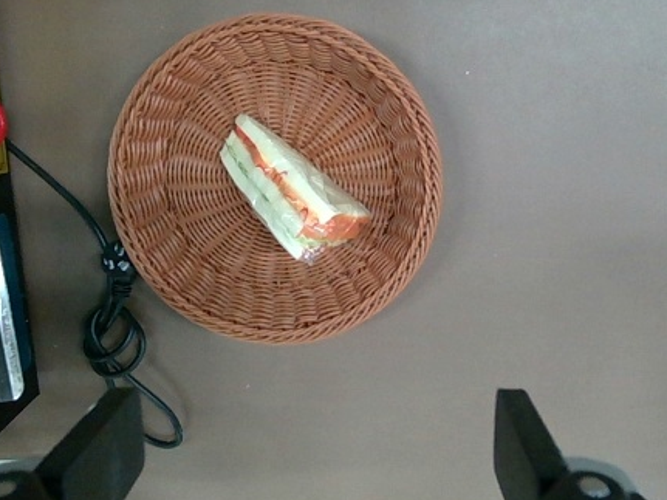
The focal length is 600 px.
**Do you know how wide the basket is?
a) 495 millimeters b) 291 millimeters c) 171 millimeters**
b

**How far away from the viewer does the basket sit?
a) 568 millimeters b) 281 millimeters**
a

